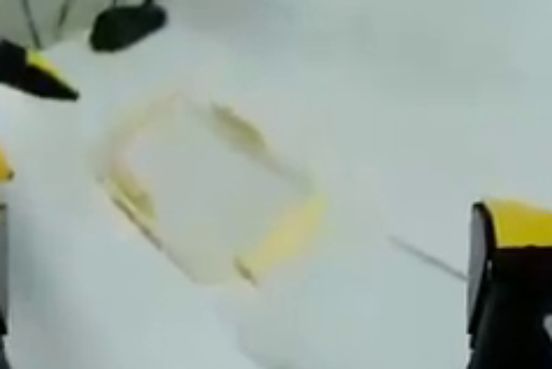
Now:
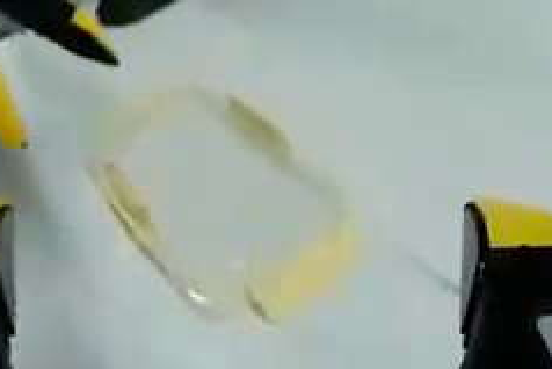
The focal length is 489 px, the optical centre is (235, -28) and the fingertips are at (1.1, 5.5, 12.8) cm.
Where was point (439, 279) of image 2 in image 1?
[413, 250]
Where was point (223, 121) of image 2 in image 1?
[210, 126]
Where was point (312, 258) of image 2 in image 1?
[291, 232]
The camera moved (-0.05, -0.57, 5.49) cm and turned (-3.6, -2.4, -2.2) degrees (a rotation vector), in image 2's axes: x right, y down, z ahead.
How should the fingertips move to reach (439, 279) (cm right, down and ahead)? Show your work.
Same point in image 1: (413, 250)
Lens distortion: too large to triangulate
Estimated depth ≈ 19.4 cm
Right of the camera ≈ 10.2 cm
Down from the camera ≈ 15.4 cm
From the fingertips = (right, down, depth) - fingertips = (10.2, 15.4, 19.4) - (1.1, 5.5, 12.8) = (9.1, 9.9, 6.6) cm
Between the fingers? no
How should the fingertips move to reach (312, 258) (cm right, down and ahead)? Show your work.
Same point in image 1: (291, 232)
Lens distortion: too large to triangulate
Estimated depth ≈ 22.2 cm
Right of the camera ≈ 4.0 cm
Down from the camera ≈ 15.0 cm
From the fingertips = (right, down, depth) - fingertips = (4.0, 15.0, 22.2) - (1.1, 5.5, 12.8) = (2.9, 9.5, 9.4) cm
Between the fingers? no
